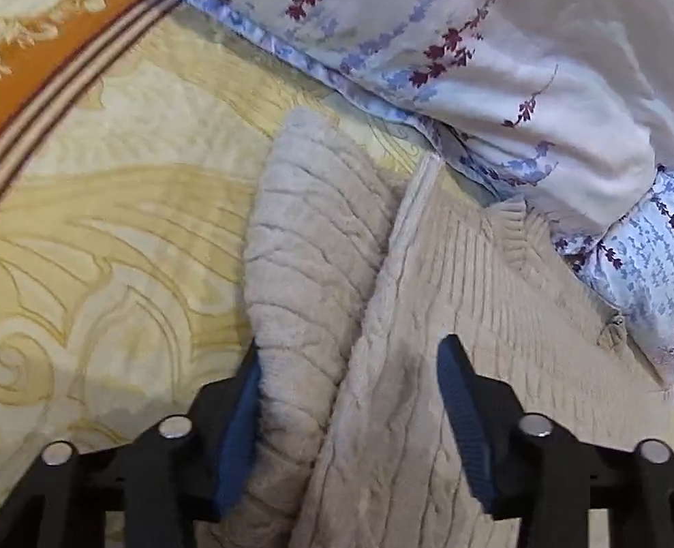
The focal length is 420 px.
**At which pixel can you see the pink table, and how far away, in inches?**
I can't find the pink table in this picture.

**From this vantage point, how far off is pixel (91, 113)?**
The camera is 4.6 inches from pixel (91, 113).

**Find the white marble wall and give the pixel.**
I don't see a white marble wall.

